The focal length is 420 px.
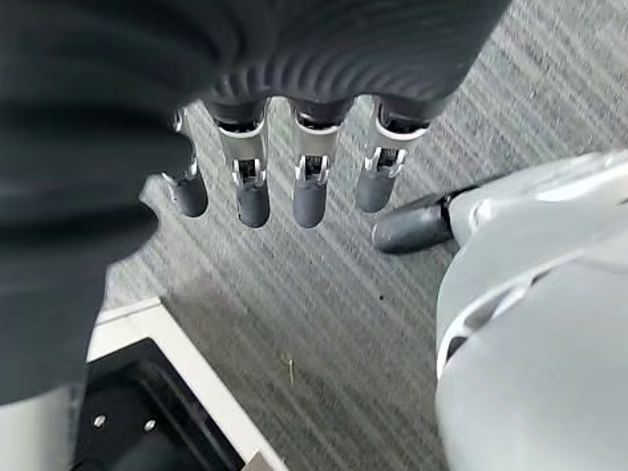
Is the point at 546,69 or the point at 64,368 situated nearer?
the point at 64,368

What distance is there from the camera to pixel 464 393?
0.475 feet

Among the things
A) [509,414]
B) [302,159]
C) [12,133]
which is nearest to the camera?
[12,133]

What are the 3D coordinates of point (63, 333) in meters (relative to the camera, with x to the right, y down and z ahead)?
(-0.034, 0.013, 0.054)

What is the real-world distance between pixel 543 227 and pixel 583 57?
0.446m

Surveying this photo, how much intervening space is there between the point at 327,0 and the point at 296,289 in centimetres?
62.4

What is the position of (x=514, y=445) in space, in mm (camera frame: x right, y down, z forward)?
(55, 59, 117)

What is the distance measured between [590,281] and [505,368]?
0.132ft

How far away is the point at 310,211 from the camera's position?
19.6cm

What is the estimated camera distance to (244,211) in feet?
0.611

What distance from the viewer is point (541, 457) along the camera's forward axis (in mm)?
110

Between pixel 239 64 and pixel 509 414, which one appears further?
pixel 509 414

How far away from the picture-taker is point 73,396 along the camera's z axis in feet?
0.202

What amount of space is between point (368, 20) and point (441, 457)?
70.0cm

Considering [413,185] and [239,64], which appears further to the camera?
[413,185]

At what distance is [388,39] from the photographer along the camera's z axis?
0.077 m

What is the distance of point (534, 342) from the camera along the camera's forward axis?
13.7 centimetres

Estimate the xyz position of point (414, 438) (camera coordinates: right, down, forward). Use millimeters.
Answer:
(156, 316, 642)

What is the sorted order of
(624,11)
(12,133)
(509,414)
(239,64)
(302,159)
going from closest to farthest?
(12,133) → (239,64) → (509,414) → (302,159) → (624,11)

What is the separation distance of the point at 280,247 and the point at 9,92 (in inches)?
25.13

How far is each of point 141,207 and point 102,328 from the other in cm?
58.6

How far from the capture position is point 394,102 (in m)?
0.112

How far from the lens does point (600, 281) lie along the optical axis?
0.469 feet
